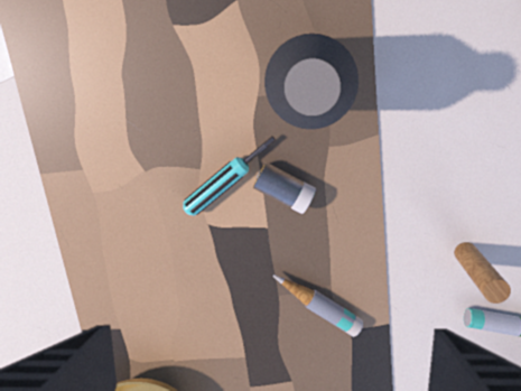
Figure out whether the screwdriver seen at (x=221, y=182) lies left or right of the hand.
Should be left.

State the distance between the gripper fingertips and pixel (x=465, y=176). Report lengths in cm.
Roughly 34.0 cm.

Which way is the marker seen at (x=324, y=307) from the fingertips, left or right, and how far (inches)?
1.4 in right, more or less.

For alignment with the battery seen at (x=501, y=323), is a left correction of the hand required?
no

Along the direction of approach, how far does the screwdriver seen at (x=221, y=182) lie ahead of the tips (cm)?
It's 28.3 cm.

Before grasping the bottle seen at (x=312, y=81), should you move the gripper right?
yes

